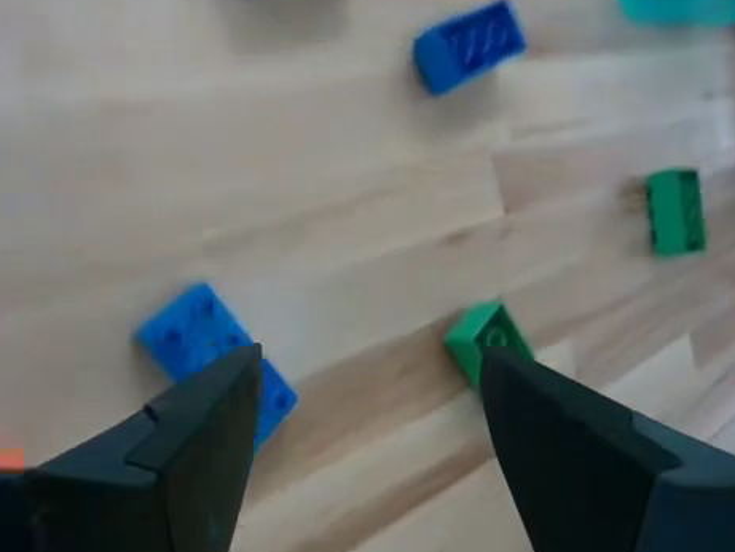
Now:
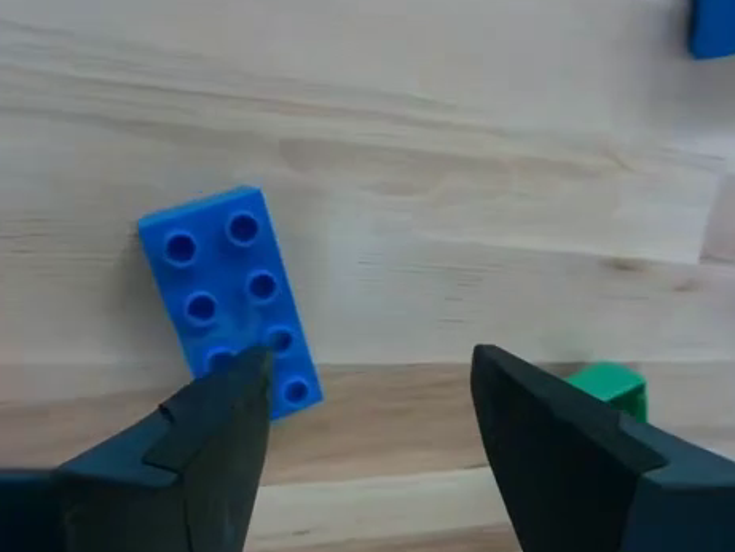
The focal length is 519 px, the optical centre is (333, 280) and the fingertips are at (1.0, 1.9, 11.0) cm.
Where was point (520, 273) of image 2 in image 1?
[391, 267]
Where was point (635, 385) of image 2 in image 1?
[497, 308]
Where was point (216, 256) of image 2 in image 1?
[195, 333]
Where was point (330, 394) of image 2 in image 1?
[302, 395]
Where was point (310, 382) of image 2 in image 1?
[286, 390]
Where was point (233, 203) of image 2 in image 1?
[192, 296]
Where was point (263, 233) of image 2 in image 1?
[218, 308]
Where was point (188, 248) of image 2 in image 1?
[177, 335]
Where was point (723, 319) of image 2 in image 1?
[540, 244]
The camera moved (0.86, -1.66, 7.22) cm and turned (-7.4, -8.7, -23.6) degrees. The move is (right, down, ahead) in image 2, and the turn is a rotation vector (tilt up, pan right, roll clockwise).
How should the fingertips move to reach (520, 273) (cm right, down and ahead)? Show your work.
In image 1: (391, 267)
Lens distortion: small
With the camera's turn undone = (391, 267) rotated by (7.4, 8.7, 23.6) degrees = (486, 242)
Parallax in x = 486 - 520 = -34 px
Pixels from centre = 486 - 333 = 153 px
Depth = (focal length · move right - pixels from centre · move ahead) / parallax = (519 · 0.86 - 153 · 7.22) / (-34) = (446.34 - 1104.66) / (-34) = -658.32 / (-34) = 19.4 cm
Right of the camera = (x - centre x) · depth / focal length = (520 - 333) · 19.4 / 519 = 7.0 cm
Down from the camera = (y - centre y) · depth / focal length = (273 - 280) · 19.4 / 519 = -0.3 cm
From the fingertips = (right, down, depth) - fingertips = (7.0, -0.3, 19.4) - (1.0, 1.9, 11.0) = (6.0, -2.2, 8.4) cm
Would closing now pinch that exact spot? no
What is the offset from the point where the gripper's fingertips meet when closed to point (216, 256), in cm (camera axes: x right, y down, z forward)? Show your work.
In image 1: (195, 333)
Lens distortion: small
With the camera's turn undone = (195, 333) rotated by (7.4, 8.7, 23.6) degrees = (279, 225)
Parallax in x = 279 - 216 = 63 px
Pixels from centre = 279 - 333 = -54 px
Depth = (focal length · move right - pixels from centre · move ahead) / parallax = (519 · 0.86 - (-54) · 7.22) / 63 = (446.34 - (-389.88)) / 63 = 836.22 / 63 = 13.3 cm
Right of the camera = (x - centre x) · depth / focal length = (216 - 333) · 13.3 / 519 = -3.0 cm
Down from the camera = (y - centre y) · depth / focal length = (256 - 280) · 13.3 / 519 = -0.6 cm
From the fingertips = (right, down, depth) - fingertips = (-3.0, -0.6, 13.3) - (1.0, 1.9, 11.0) = (-4.0, -2.5, 2.3) cm
Would closing now pinch that exact spot? no
